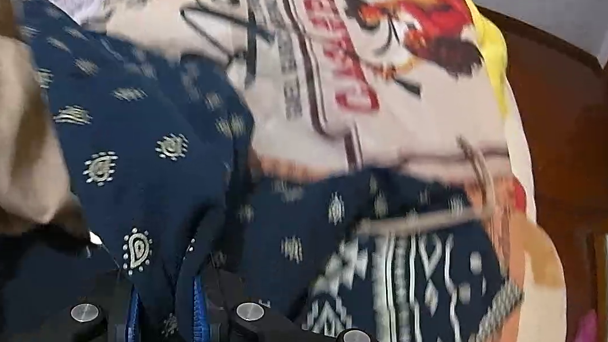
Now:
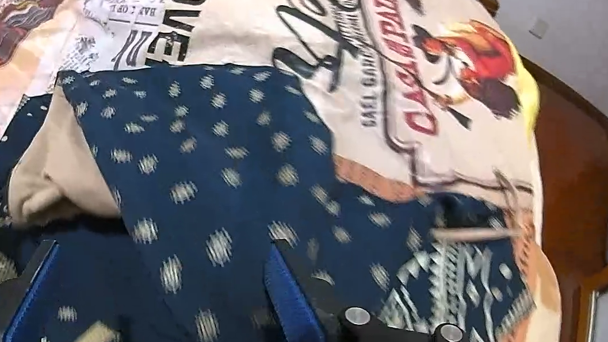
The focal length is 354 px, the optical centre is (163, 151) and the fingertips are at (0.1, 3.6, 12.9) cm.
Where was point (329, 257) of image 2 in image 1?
[241, 268]
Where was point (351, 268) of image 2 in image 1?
[272, 282]
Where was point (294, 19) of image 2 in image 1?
[201, 18]
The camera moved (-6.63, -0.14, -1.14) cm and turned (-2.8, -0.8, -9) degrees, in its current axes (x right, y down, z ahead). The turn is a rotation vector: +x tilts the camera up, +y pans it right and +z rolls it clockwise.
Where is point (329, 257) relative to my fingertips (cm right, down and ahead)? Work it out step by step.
Same point in image 1: (241, 268)
Lens distortion: too large to triangulate
Depth by eye ≈ 17.1 cm
Right of the camera ≈ 9.0 cm
Down from the camera ≈ 5.8 cm
Offset = (right, down, depth) − fingertips = (9.0, 5.8, 17.1) − (0.1, 3.6, 12.9) = (8.9, 2.2, 4.2) cm
Would closing now pinch that exact spot? no
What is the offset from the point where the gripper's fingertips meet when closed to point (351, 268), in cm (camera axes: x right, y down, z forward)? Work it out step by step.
Same point in image 1: (272, 282)
Lens distortion: too large to triangulate
Depth by eye ≈ 16.4 cm
Right of the camera ≈ 10.1 cm
Down from the camera ≈ 6.3 cm
Offset = (right, down, depth) − fingertips = (10.1, 6.3, 16.4) − (0.1, 3.6, 12.9) = (10.0, 2.7, 3.5) cm
Would closing now pinch that exact spot? no
